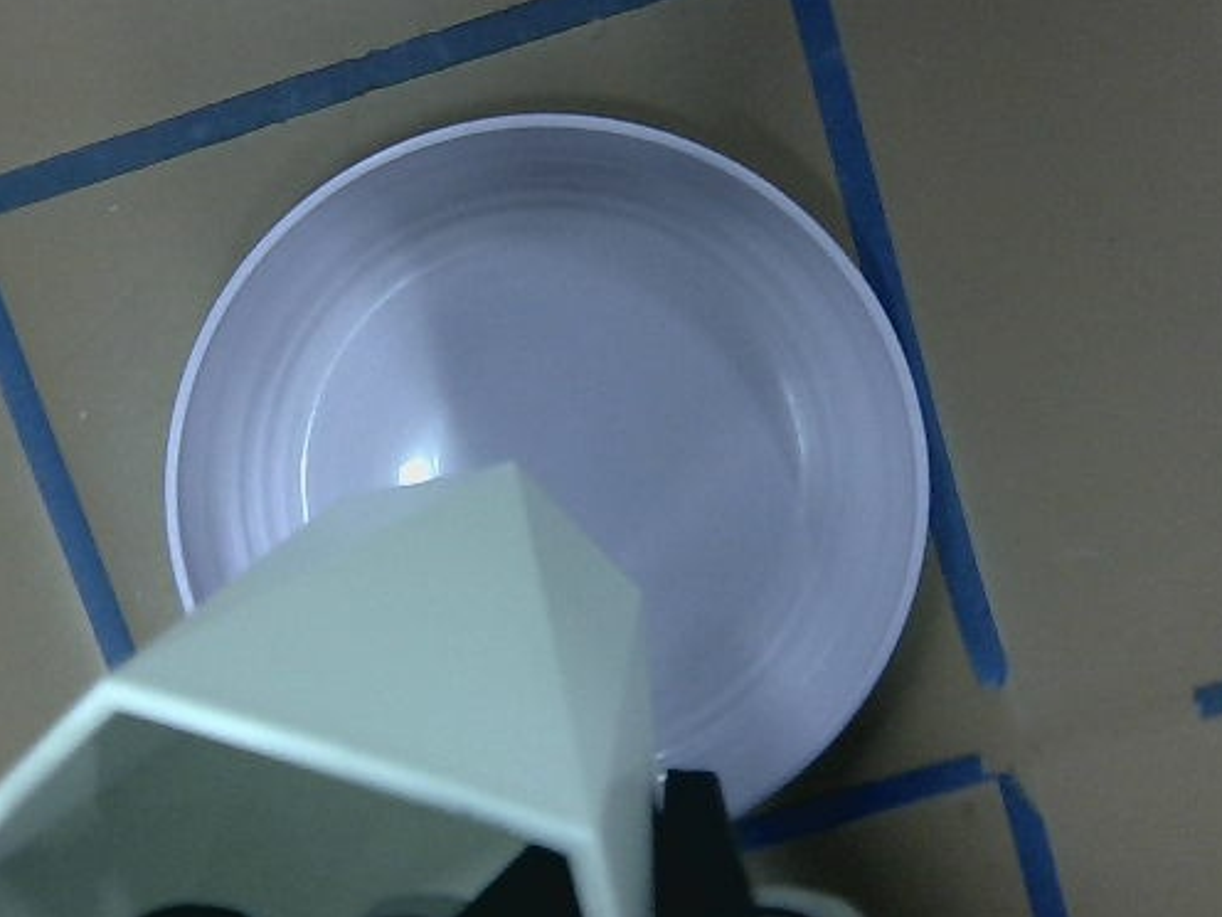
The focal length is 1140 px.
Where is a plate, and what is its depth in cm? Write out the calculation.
Pixel: (577, 297)
Opposite edges: (224, 295), (920, 551)
Span in the image = √((920 − 224)² + (551 − 295)²) = 742 px
True span ≈ 19.3 cm
Distance = focal length × true span ÷ span in the image = 1140 × 19.3 ÷ 742 = 29.7 cm
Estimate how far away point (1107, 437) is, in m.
0.320
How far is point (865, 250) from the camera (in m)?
0.312
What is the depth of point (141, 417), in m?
0.320
